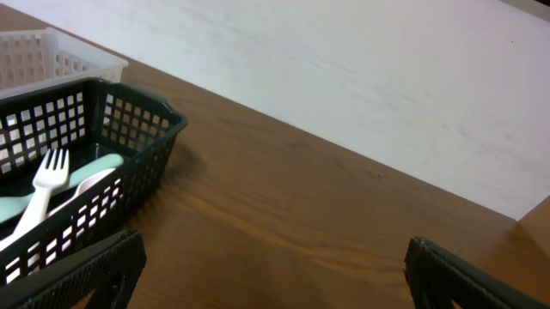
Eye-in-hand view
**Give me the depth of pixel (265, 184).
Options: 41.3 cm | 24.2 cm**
41.3 cm

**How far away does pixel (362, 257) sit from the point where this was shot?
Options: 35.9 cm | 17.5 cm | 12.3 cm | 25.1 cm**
35.9 cm

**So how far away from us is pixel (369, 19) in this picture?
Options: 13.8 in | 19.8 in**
19.8 in

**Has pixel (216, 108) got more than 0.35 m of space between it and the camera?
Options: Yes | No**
Yes

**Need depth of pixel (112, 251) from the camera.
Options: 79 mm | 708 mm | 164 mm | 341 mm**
79 mm

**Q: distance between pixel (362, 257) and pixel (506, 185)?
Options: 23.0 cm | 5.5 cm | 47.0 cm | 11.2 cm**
47.0 cm

